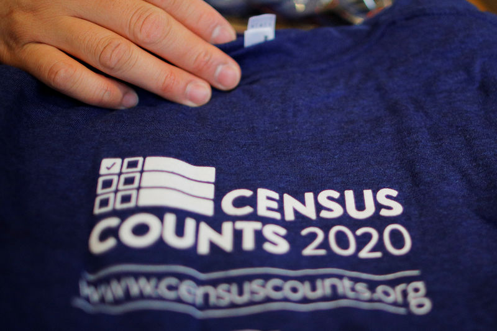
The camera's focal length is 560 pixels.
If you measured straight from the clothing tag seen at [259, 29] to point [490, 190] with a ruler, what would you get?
164 millimetres.
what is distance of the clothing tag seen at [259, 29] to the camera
345 millimetres.
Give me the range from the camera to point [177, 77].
318 millimetres.
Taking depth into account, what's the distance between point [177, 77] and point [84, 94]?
52 millimetres.
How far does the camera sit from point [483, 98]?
309 millimetres.
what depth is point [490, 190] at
276 millimetres.
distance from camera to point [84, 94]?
308 millimetres.
